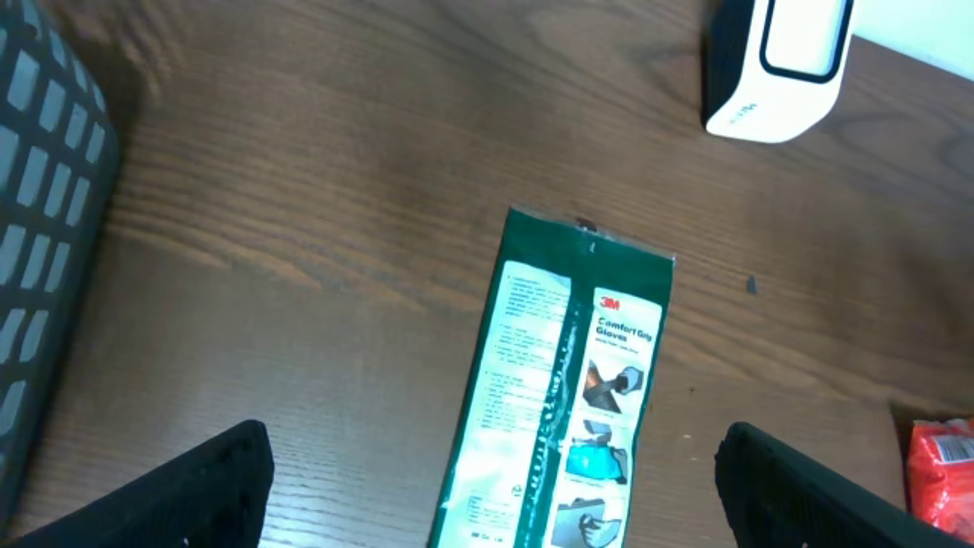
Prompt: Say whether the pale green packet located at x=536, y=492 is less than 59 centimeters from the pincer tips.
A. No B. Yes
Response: B

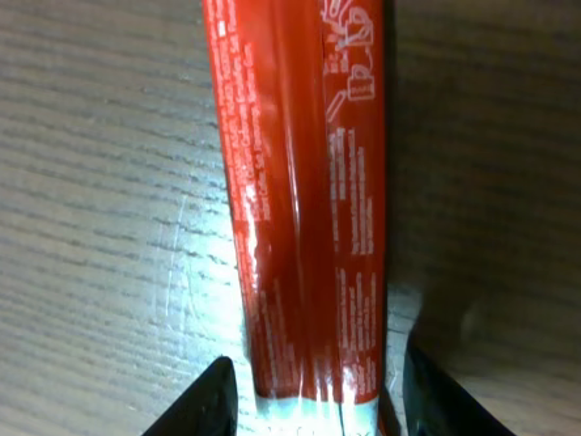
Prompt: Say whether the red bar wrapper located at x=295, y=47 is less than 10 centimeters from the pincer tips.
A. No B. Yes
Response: B

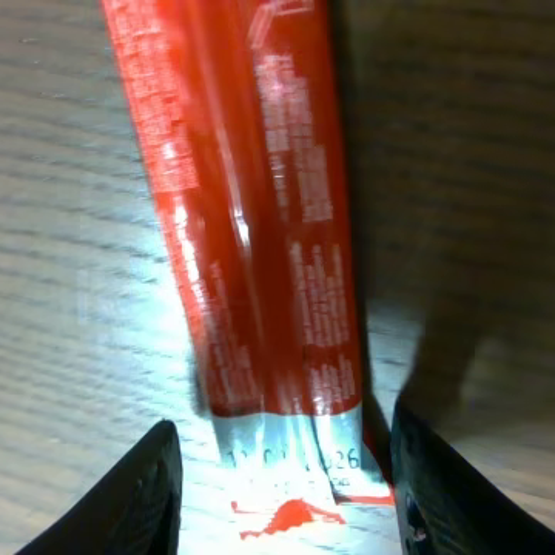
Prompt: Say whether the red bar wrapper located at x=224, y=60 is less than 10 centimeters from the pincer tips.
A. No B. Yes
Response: B

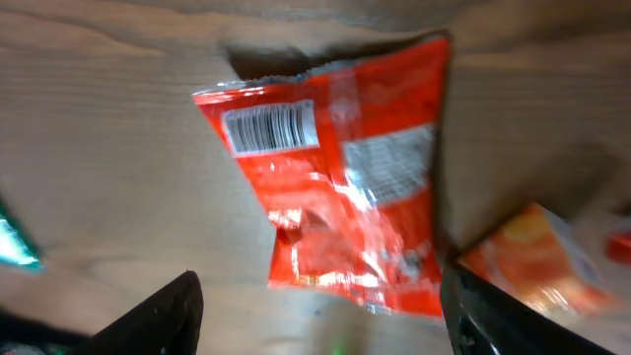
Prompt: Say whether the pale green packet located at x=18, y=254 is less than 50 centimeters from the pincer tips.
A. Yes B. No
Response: A

